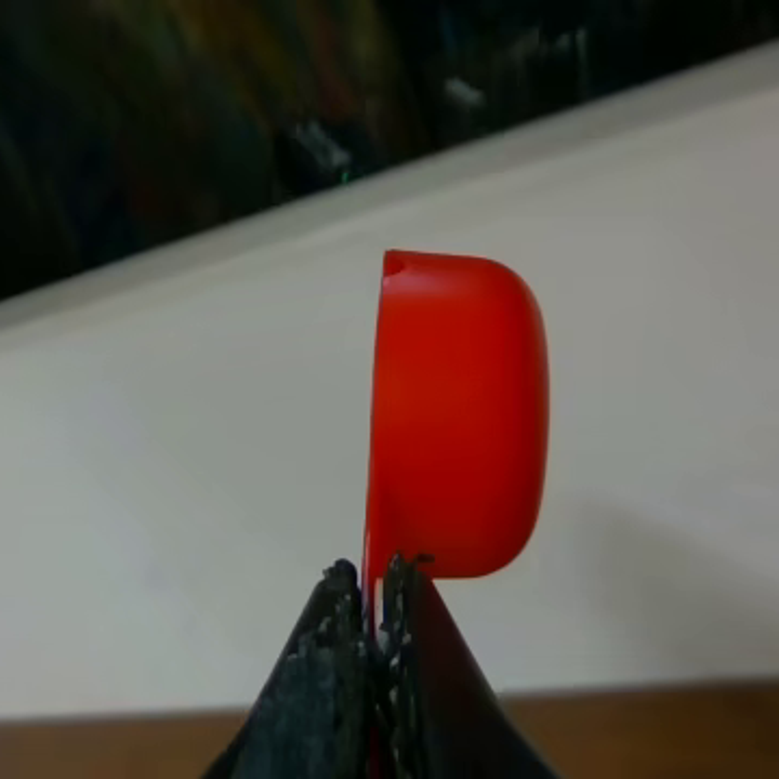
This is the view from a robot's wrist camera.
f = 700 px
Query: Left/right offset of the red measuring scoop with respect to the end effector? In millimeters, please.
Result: 15 millimeters right
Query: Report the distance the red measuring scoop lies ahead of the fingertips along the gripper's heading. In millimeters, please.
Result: approx. 24 millimeters
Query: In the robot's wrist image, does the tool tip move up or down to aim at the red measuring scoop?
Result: up
